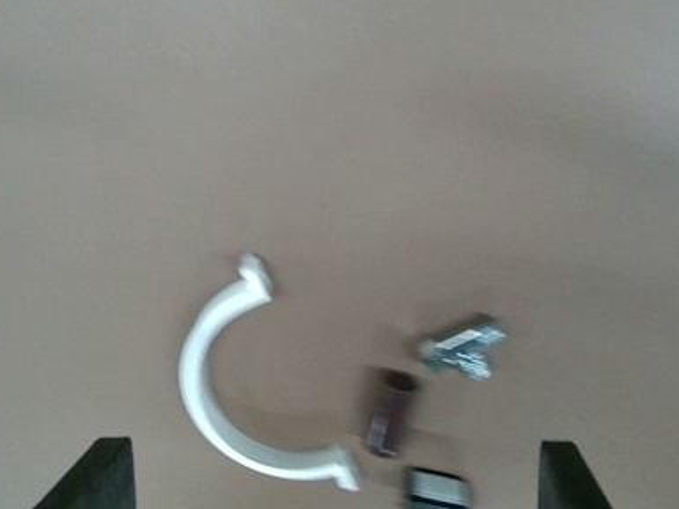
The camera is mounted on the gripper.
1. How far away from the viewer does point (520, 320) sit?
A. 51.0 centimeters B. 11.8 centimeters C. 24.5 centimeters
A. 51.0 centimeters
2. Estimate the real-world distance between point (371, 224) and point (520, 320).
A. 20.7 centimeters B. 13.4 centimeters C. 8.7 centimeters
B. 13.4 centimeters
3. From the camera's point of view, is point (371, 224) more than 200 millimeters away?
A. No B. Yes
B. Yes
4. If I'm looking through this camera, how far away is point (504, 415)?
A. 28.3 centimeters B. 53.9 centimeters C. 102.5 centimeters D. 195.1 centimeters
B. 53.9 centimeters
